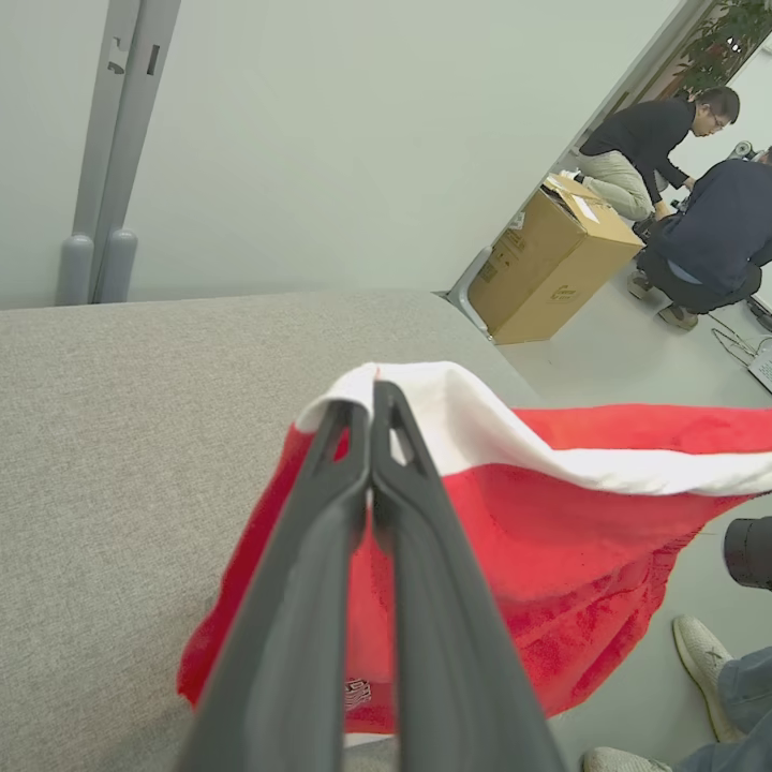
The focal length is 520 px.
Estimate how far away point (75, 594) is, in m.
0.297
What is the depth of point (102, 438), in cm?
36.9
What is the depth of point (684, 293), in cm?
215.3
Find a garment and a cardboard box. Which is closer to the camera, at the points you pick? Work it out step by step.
Garment: pixel (736, 223), depth ≈ 200.8 cm
Cardboard box: pixel (560, 255), depth ≈ 125.7 cm
Comparison: 125.7 < 200.8
Closer to the camera: cardboard box
